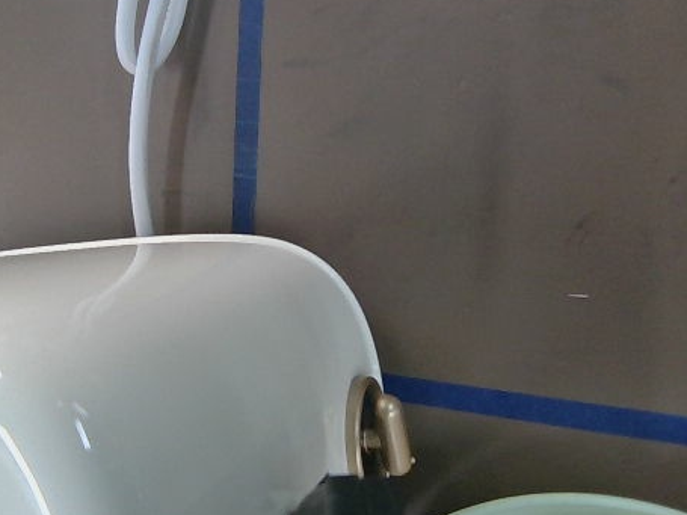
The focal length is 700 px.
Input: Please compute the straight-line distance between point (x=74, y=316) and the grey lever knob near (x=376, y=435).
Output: ~10.9 centimeters
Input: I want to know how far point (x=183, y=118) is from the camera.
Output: I'd say 28.0 centimeters.
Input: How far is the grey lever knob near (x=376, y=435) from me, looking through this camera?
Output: Estimated at 22.0 centimeters.
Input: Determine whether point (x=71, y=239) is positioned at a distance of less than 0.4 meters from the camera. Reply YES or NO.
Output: YES
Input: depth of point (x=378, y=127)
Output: Around 25.8 centimeters.
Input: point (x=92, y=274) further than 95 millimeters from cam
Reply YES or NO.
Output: YES
